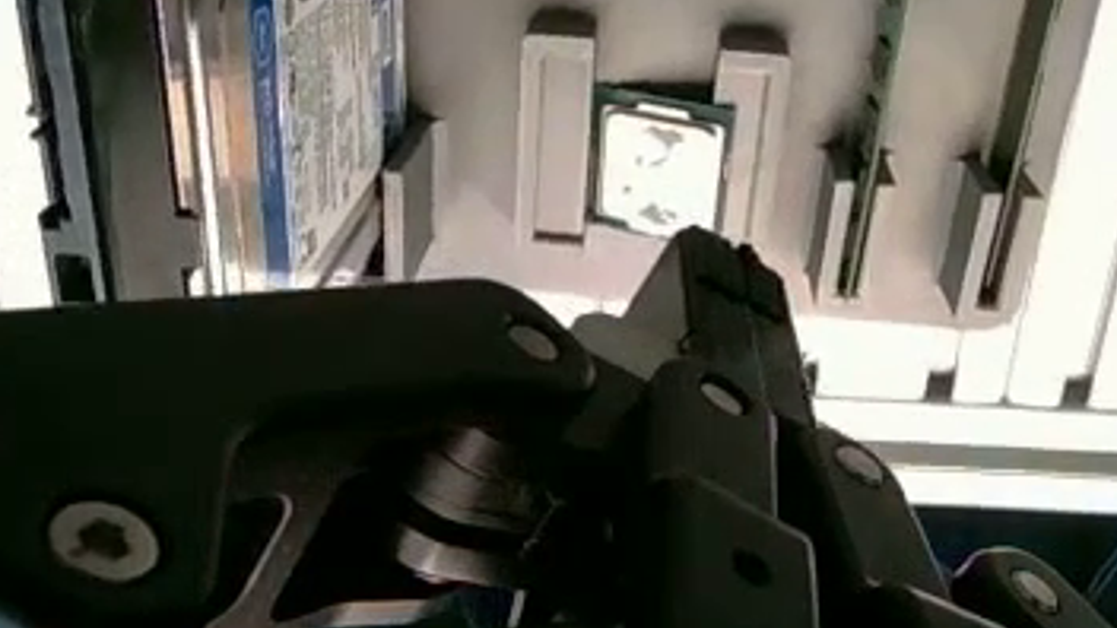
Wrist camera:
[request] Give a pixel on a processor chip, and its distance along the optical axis in m. Write 'skip' for anything that's not in the picture.
[reply] (661, 166), 0.320m
